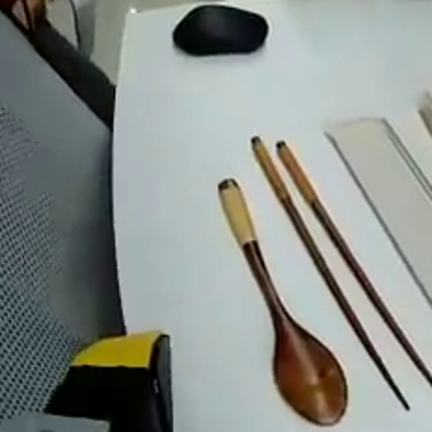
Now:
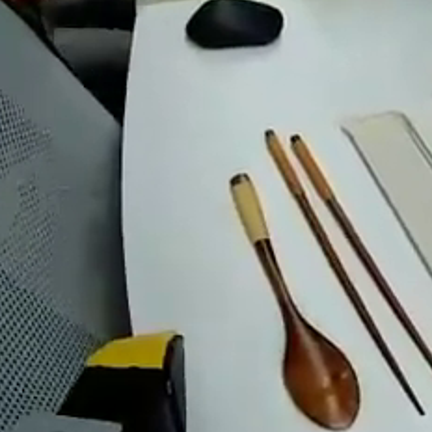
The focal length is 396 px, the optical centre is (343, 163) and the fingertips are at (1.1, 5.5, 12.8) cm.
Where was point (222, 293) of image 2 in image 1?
[212, 293]
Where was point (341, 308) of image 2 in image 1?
[327, 307]
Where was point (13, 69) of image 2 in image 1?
[7, 76]
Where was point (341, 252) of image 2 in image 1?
[326, 253]
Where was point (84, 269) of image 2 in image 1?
[74, 271]
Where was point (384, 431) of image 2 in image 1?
[371, 426]
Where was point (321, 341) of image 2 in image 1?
[308, 340]
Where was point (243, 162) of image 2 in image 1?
[230, 168]
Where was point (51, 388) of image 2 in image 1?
[42, 388]
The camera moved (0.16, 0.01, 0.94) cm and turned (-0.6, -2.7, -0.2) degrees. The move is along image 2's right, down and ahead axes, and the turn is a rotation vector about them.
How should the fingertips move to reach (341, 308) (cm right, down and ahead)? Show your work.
In image 1: (327, 307)
Lens distortion: small
Corrected for the turn = (327, 307) rotated by (0.6, 2.7, 0.2) degrees = (345, 302)
Shift in y = 302 − 308 = -6 px, too small to triangulate
Estimated depth ≈ 23.3 cm
Right of the camera ≈ -0.1 cm
Down from the camera ≈ 9.0 cm
From the fingertips = (right, down, depth) − fingertips = (-0.1, 9.0, 23.3) − (1.1, 5.5, 12.8) = (-1.2, 3.5, 10.5) cm
Between the fingers? no
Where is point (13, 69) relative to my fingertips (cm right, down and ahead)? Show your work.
In image 1: (7, 76)
Lens distortion: too large to triangulate
Estimated depth ≈ 17.6 cm
Right of the camera ≈ -20.4 cm
Down from the camera ≈ -5.8 cm
From the fingertips = (right, down, depth) − fingertips = (-20.4, -5.8, 17.6) − (1.1, 5.5, 12.8) = (-21.5, -11.3, 4.8) cm
Between the fingers? no
